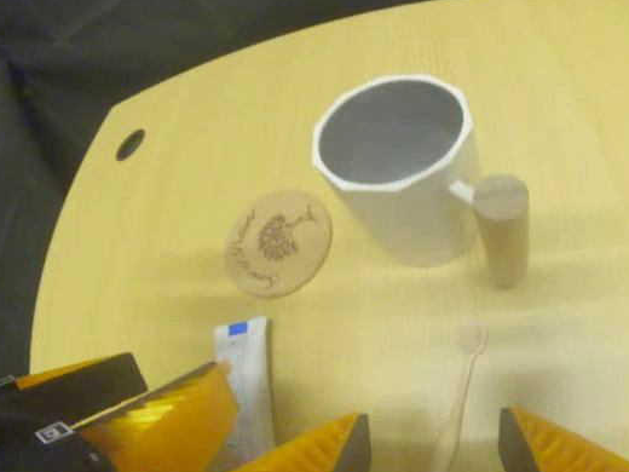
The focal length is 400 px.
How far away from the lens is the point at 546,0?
1.188 feet

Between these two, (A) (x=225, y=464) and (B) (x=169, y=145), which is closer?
(A) (x=225, y=464)

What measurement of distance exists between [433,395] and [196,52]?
764 millimetres

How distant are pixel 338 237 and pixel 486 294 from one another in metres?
0.13

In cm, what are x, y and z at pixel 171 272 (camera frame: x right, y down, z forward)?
(-15.8, 4.3, 40.3)

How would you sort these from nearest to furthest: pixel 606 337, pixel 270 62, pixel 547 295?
pixel 606 337, pixel 547 295, pixel 270 62

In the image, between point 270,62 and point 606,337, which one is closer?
point 606,337

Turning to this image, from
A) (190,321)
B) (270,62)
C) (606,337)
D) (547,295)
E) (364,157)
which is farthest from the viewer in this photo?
(270,62)

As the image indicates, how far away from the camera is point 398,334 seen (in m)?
0.26

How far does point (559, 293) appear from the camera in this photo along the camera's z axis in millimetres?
217

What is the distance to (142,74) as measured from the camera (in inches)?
28.65

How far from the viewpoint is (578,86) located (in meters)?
0.28

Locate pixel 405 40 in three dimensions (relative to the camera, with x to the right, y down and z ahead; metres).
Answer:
(0.096, -0.277, 0.421)

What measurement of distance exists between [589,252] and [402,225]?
137 mm

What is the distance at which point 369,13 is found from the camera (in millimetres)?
497

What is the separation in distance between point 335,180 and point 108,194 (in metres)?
0.50

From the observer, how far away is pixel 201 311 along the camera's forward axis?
1.179ft

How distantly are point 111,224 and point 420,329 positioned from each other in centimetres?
46.0

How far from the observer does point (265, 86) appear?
1.624 ft

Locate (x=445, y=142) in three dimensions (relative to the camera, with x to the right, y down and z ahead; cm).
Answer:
(8.6, -7.3, 24.4)

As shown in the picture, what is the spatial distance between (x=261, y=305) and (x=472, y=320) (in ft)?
0.57

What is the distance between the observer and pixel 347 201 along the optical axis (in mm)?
213
